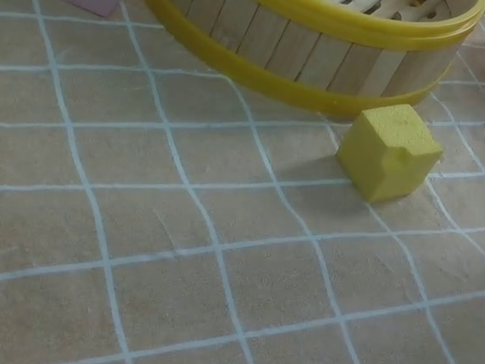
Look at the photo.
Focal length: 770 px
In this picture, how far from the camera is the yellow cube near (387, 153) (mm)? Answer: About 384 millimetres.
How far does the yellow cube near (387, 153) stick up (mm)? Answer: About 34 millimetres.
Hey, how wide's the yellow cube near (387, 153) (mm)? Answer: About 48 millimetres.
